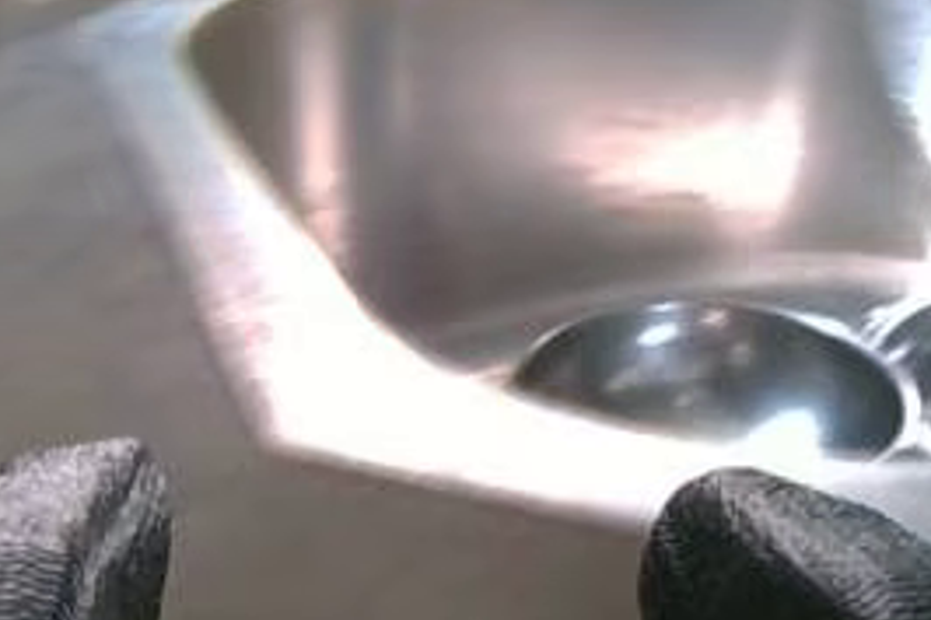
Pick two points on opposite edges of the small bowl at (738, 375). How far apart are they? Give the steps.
Physical span ≈ 14.2 cm
Edges: (549, 336), (909, 411)
Span in the image = √((909 - 549)² + (411 - 336)²) = 368 px
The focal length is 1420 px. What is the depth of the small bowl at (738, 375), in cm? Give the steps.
Distance from the camera = focal length · physical span / span in the image = 1420 · 14.2 / 368 = 54.8 cm
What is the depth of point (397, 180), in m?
0.63
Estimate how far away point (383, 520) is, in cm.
21.0
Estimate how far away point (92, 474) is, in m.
0.09
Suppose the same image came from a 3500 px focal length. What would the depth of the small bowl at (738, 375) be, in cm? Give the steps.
Distance from the camera = focal length · physical span / span in the image = 3500 · 14.2 / 368 = 135.1 cm
